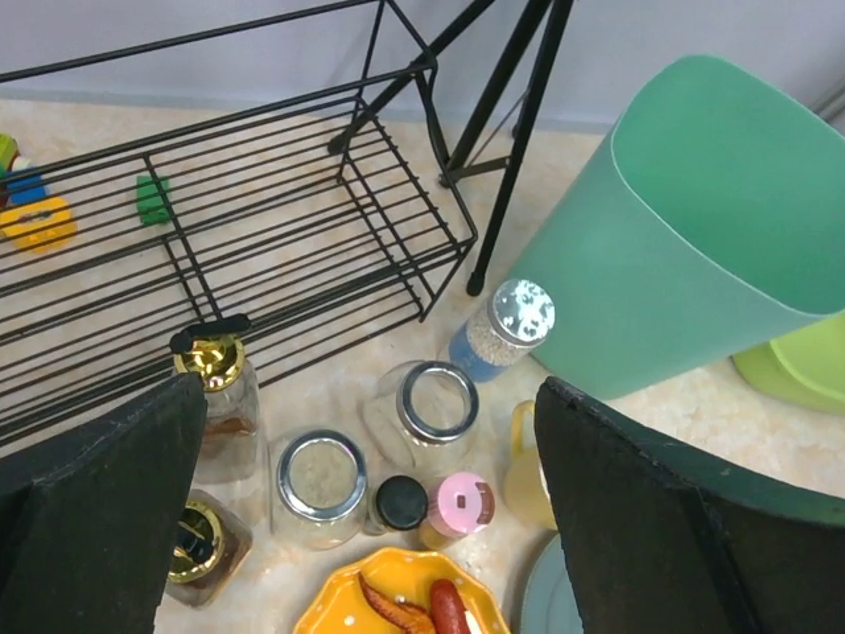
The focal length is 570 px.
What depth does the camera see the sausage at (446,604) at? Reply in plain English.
It's about 472 millimetres away.
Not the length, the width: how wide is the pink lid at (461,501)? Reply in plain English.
Around 52 millimetres across.
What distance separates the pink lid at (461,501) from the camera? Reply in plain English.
It's 439 millimetres away.
